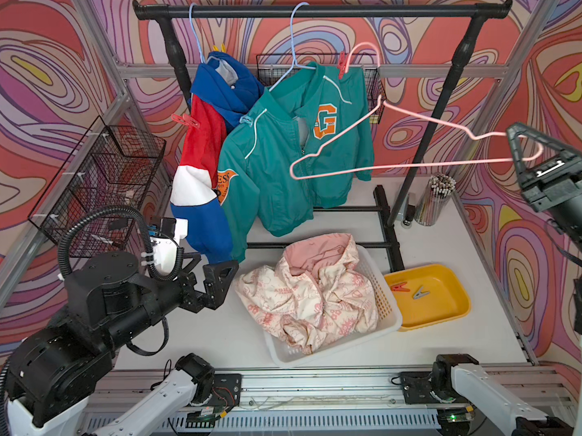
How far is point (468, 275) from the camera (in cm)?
95.1
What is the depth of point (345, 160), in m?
0.847
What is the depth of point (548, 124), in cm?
78.4
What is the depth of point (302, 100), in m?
0.670
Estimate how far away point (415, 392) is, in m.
0.742
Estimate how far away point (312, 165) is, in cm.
81.7
